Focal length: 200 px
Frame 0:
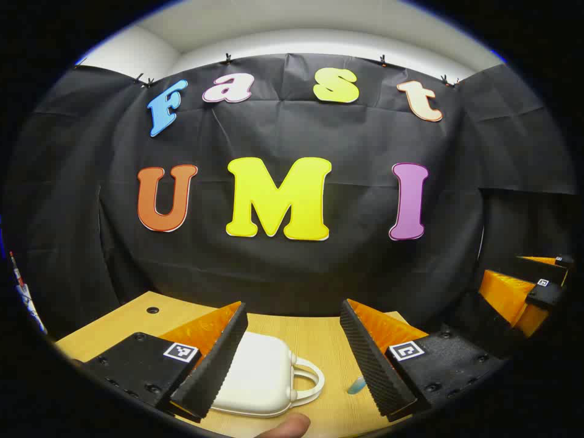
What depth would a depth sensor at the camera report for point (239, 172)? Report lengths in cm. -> 56.7 cm.
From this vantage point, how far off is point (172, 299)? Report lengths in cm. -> 59.4 cm.
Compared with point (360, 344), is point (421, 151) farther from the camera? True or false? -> True.
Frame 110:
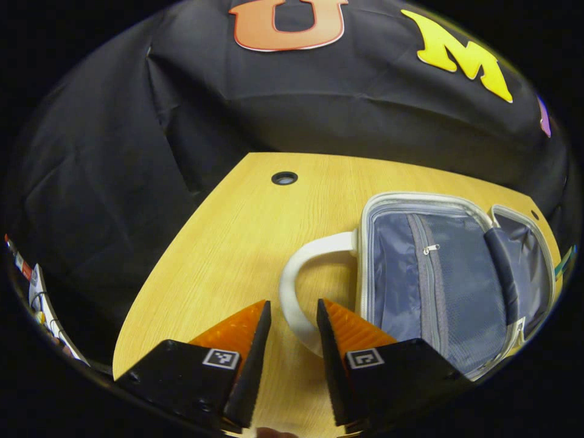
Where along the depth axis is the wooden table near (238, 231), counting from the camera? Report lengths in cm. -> 24.6 cm.
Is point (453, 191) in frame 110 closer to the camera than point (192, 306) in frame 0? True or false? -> True.
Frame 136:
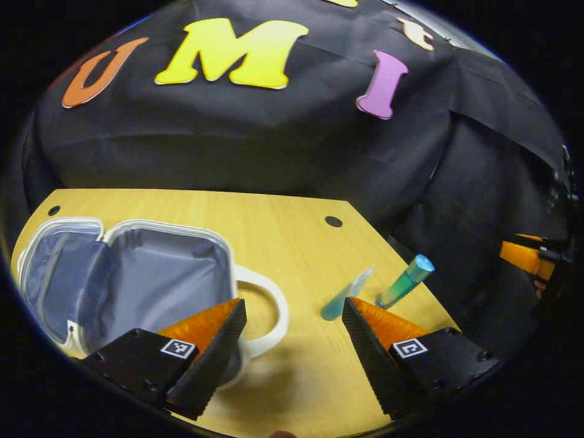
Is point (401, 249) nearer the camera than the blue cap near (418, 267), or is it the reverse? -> The blue cap near (418, 267).
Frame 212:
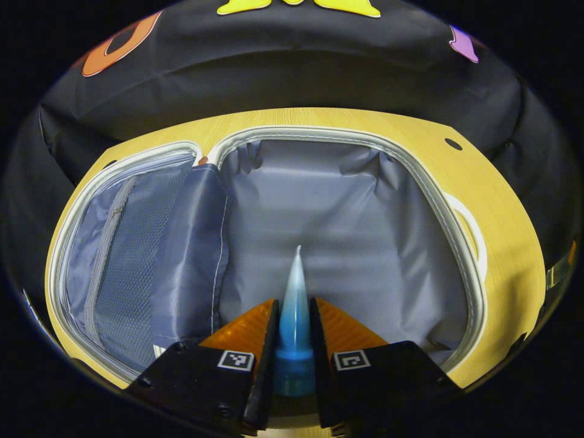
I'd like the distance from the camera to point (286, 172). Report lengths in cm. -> 22.4 cm.
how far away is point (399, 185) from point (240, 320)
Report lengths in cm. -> 20.2 cm.
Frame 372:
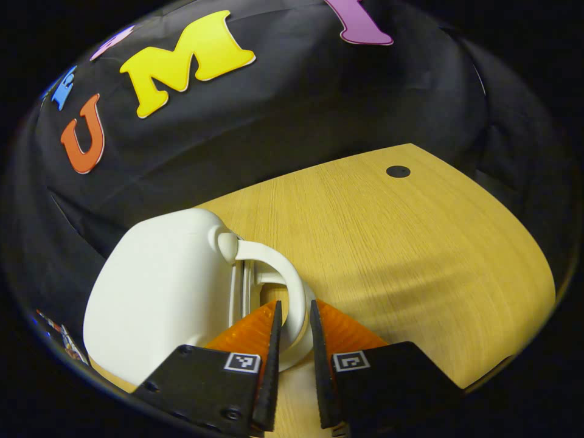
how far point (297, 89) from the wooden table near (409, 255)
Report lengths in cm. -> 40.8 cm.
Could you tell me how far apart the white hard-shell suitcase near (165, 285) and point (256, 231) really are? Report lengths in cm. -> 22.4 cm.
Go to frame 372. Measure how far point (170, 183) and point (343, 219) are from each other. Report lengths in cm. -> 46.0 cm.
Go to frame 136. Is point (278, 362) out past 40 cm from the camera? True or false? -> False.
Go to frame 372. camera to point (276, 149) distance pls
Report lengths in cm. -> 42.5 cm.
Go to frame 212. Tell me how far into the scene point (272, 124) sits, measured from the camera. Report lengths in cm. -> 32.1 cm.
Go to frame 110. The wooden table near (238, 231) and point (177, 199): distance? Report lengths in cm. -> 39.8 cm.
